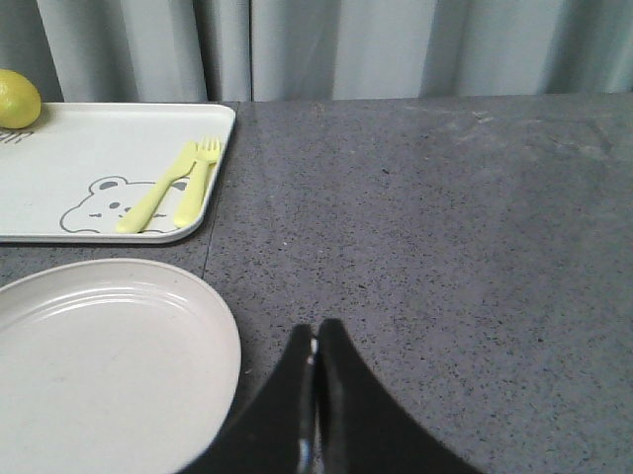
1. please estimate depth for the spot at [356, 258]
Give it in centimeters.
39.8 centimeters
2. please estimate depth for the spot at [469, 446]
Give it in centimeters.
27.2 centimeters
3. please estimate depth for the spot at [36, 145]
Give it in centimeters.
54.4 centimeters
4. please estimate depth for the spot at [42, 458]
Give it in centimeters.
26.5 centimeters
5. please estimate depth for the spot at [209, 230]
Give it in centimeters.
42.8 centimeters
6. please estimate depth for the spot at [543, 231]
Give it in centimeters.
42.5 centimeters
